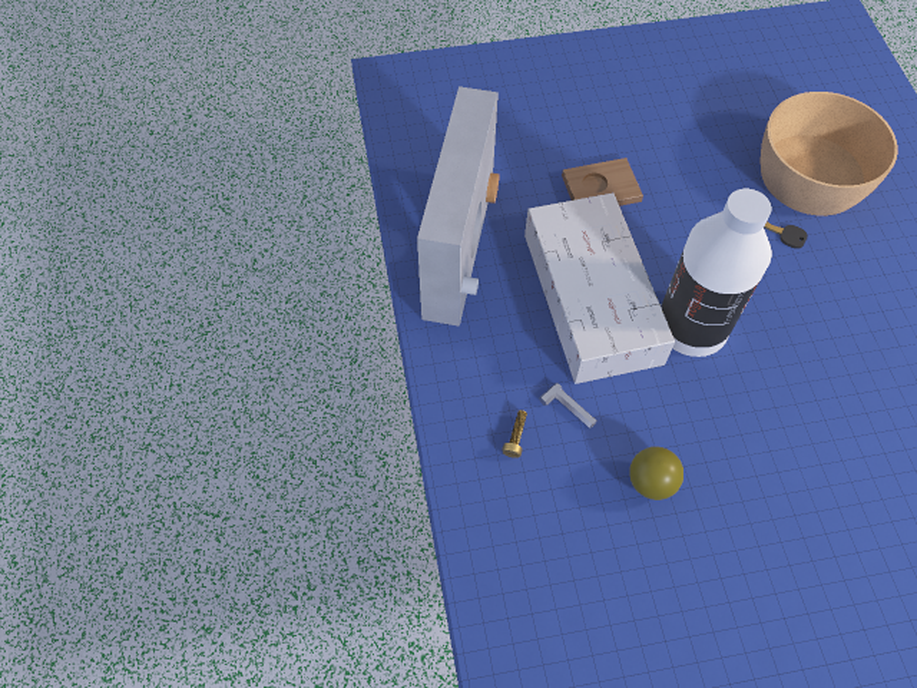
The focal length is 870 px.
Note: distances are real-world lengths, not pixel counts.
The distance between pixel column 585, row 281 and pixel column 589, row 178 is 0.145 meters.
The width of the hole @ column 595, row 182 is 0.024 meters.
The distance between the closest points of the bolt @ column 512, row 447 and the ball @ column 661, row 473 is 0.082 meters.
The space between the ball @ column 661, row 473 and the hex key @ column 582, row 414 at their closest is 0.044 meters.
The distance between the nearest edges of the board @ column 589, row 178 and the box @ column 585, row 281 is 0.013 meters.
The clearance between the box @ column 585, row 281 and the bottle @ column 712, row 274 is 0.006 meters.
